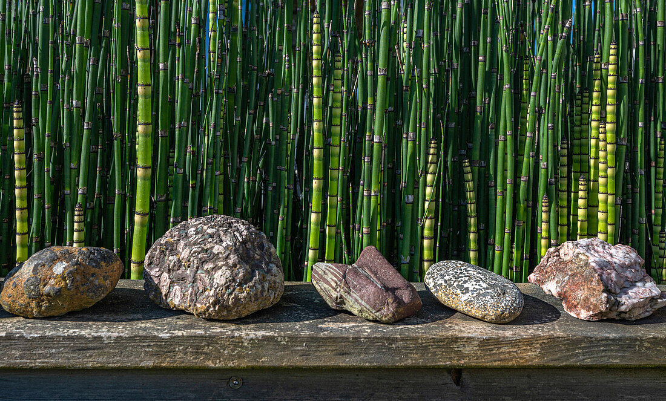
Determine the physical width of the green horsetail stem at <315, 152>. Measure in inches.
0.3 inches
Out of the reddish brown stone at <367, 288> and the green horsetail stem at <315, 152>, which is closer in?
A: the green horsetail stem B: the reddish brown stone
B
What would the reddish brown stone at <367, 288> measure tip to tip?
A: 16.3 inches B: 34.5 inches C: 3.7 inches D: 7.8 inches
C
